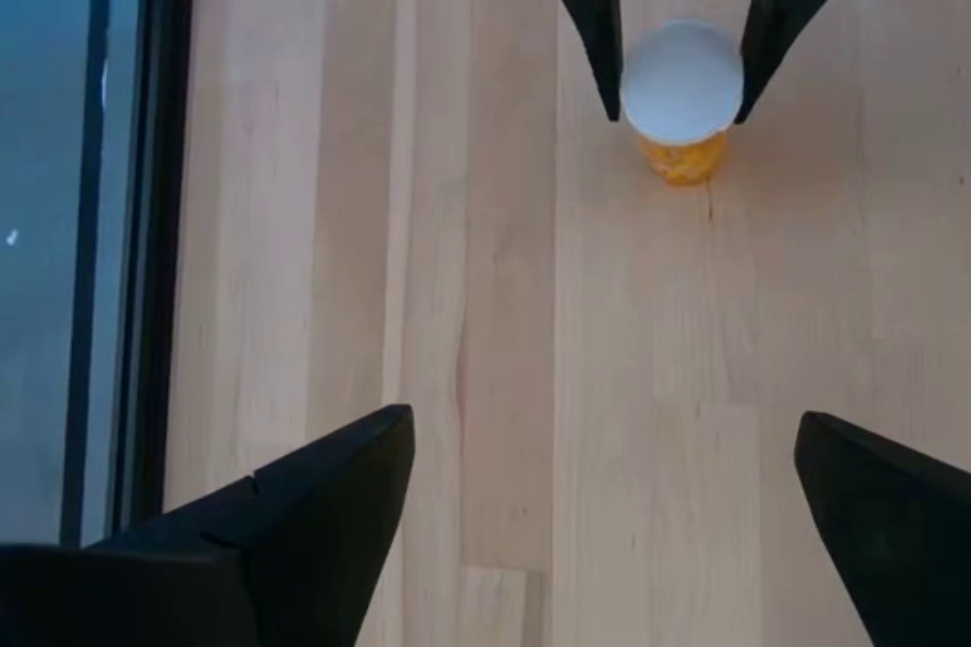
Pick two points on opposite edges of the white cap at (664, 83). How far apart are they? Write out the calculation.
Actual span ≈ 4.3 cm
Opposite edges: (621, 83), (742, 83)
Apparent span = 742 − 621 = 121 px
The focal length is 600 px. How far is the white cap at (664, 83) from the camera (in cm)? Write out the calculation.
Distance = focal length × actual span / apparent span = 600 × 4.3 / 121 = 21.3 cm
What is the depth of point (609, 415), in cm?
28.0
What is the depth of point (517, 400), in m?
0.293
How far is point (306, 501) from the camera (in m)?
0.070
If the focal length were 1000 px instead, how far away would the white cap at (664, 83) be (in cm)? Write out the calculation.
Distance = focal length × actual span / apparent span = 1000 × 4.3 / 121 = 35.5 cm
